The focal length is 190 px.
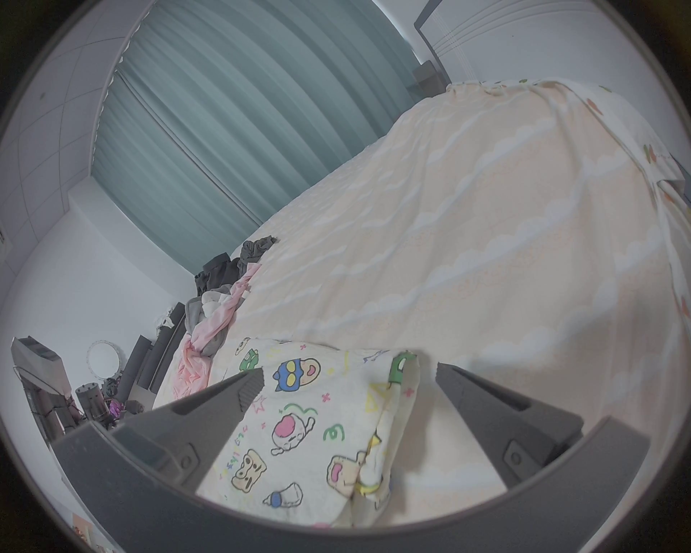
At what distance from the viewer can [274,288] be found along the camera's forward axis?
420 mm

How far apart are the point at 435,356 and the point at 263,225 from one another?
4.396 feet

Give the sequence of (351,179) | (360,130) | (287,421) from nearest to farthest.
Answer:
(287,421) < (351,179) < (360,130)

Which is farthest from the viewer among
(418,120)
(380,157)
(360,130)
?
(360,130)

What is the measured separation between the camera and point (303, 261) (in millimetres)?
403

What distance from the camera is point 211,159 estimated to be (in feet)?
3.798

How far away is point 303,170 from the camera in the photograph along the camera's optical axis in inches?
49.37

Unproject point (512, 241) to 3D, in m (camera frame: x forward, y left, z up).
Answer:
(0.113, -0.130, 0.027)

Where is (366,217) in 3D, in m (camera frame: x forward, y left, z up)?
(0.333, -0.039, 0.110)

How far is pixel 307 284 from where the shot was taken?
1.083 ft

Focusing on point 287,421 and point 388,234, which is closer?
point 287,421

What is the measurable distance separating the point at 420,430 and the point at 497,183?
0.685ft

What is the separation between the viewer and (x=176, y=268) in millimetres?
2044

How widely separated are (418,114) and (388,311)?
0.483 metres

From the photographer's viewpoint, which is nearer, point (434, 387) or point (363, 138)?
point (434, 387)

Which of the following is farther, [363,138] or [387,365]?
[363,138]

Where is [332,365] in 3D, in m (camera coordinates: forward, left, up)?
(0.163, 0.012, -0.082)

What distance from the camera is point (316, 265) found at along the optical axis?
0.354 meters

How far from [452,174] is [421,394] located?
0.703 ft

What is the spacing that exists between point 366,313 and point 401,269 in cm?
6.2

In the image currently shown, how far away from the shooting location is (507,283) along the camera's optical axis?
0.362 ft

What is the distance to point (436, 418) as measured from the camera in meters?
0.102

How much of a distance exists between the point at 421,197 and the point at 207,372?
1.916 feet
